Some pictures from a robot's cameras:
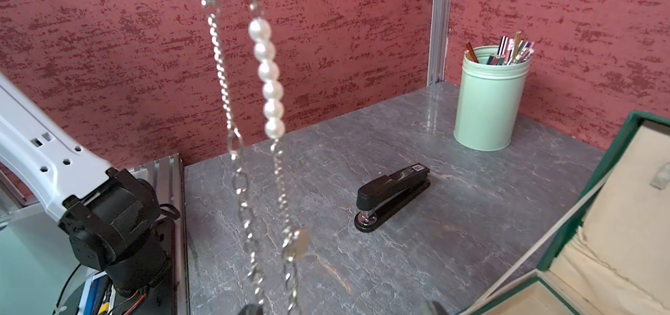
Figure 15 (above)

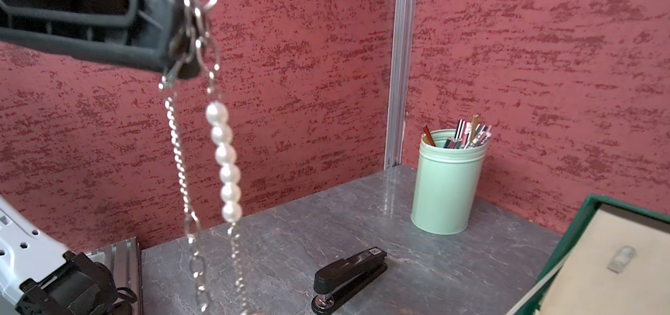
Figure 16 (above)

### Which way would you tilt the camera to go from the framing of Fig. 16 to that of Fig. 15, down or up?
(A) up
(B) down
B

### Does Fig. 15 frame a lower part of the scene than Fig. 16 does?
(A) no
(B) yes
B

